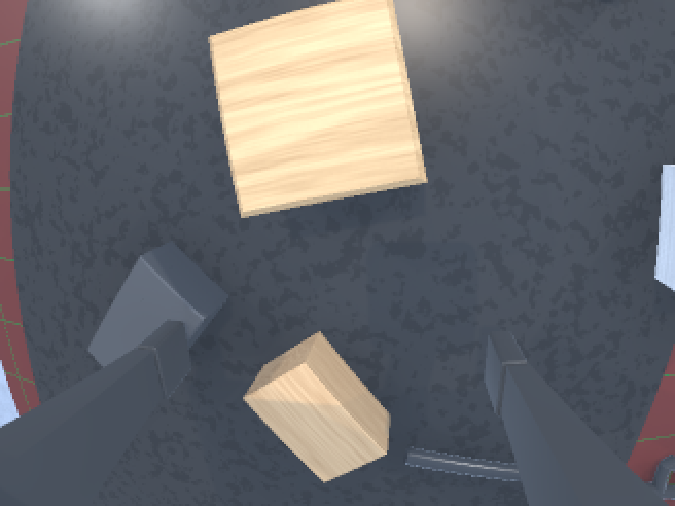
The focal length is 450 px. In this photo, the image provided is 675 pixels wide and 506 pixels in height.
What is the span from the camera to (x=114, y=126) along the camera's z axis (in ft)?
0.474

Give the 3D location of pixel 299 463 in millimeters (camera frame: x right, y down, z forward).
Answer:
(-18, 85, 167)

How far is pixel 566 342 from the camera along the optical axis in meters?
0.136

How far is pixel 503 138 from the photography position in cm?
12.3

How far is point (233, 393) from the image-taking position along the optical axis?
0.163m

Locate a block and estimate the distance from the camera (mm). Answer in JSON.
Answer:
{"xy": [320, 410], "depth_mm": 131}

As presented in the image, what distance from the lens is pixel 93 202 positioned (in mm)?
154

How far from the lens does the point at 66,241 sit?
0.161 m

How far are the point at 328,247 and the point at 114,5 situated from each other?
120mm

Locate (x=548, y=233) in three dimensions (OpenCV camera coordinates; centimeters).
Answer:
(6.6, -0.5, 12.8)

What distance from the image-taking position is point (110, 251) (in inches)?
6.20

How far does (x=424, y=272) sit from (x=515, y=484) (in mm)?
101

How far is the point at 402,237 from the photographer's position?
0.448ft
